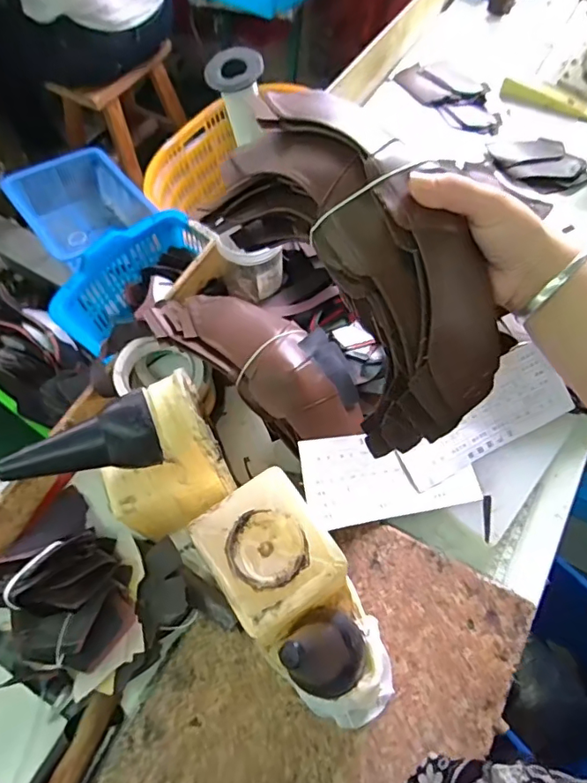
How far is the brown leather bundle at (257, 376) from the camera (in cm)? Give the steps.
Edge pixels: (150, 293), (326, 438)
Real size ~ 26.2 cm
Size in pixels = sqrt((326 - 150)**2 + (438 - 293)**2) = 228 px
Focal length ~ 520 px
Depth = focal length * real size / size in pixels = 520 * 26.2 / 228 = 59.8 cm
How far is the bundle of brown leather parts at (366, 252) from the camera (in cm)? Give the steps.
Edge pixels: (264, 97), (484, 400)
Real size ~ 26.1 cm
Size in pixels = sqrt((484 - 264)**2 + (400 - 97)**2) = 374 px
Depth = focal length * real size / size in pixels = 520 * 26.1 / 374 = 36.3 cm
